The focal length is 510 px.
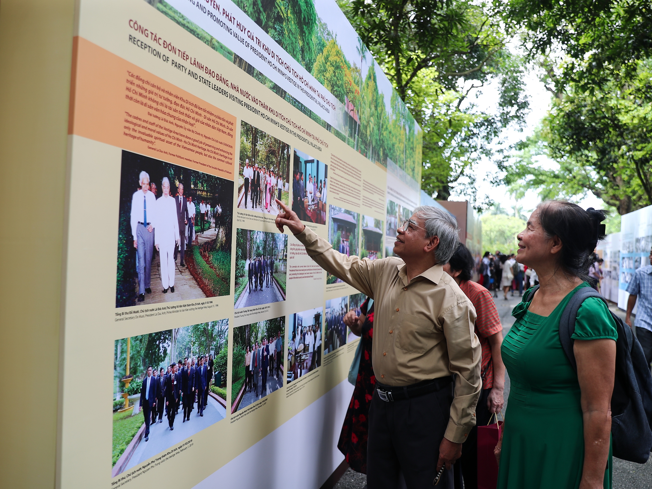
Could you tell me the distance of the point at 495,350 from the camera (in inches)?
131

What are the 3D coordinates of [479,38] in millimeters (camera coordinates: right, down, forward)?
(5085, -6838, 16885)

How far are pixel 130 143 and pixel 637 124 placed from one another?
48.5ft

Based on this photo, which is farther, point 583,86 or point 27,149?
point 583,86

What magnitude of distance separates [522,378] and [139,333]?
1.44 m

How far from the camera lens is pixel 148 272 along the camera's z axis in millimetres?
1658

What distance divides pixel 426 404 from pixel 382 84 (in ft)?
10.4

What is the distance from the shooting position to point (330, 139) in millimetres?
3323

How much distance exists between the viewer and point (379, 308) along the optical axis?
9.11ft

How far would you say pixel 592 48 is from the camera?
34.7ft

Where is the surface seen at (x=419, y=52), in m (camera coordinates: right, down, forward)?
(2.01, -4.14, 10.95)

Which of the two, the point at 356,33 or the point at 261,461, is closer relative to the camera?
the point at 261,461

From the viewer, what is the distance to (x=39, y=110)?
1429mm

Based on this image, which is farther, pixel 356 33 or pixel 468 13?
pixel 468 13

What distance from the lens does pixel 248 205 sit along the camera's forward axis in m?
2.29

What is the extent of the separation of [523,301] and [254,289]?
1.24 meters

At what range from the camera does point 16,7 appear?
4.86 feet

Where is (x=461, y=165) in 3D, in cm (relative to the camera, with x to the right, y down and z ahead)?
(512, -301, 1932)

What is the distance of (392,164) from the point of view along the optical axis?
5.16 m

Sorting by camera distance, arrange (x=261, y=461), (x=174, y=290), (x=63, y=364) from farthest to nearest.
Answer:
(x=261, y=461)
(x=174, y=290)
(x=63, y=364)

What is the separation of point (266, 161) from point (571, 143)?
15051 mm

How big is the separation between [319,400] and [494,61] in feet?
60.9

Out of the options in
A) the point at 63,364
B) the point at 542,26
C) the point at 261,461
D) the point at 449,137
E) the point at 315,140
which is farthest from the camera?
the point at 449,137
